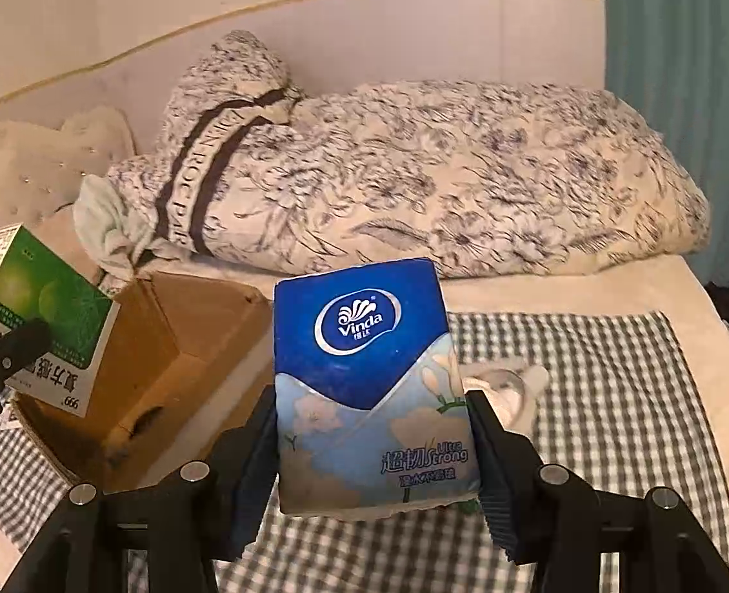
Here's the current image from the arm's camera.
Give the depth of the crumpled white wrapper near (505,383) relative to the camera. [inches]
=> 16
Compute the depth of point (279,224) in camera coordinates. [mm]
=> 651
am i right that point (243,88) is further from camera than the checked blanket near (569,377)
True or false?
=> true
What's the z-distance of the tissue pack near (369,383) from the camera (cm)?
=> 10
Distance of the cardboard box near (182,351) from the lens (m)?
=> 0.57
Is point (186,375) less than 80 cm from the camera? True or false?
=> true
